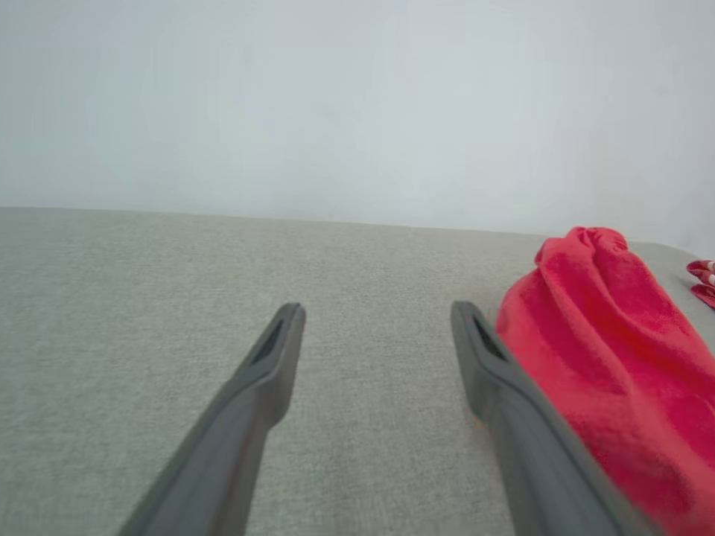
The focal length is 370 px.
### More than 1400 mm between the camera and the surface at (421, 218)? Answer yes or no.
no

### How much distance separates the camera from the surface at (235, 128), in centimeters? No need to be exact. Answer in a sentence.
The camera sees the surface at (235, 128) at a depth of 49 cm.

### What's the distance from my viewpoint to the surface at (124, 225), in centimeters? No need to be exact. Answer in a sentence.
The range from the camera to the surface at (124, 225) is 34 cm.

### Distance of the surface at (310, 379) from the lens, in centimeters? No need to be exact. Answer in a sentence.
The surface at (310, 379) lies at roughly 21 cm from the camera.

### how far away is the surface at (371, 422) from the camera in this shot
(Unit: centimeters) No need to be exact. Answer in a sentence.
The distance from the camera to the surface at (371, 422) is 20 cm.

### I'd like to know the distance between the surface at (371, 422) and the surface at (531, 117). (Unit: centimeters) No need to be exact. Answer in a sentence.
The surface at (371, 422) and the surface at (531, 117) are 56 cm apart.

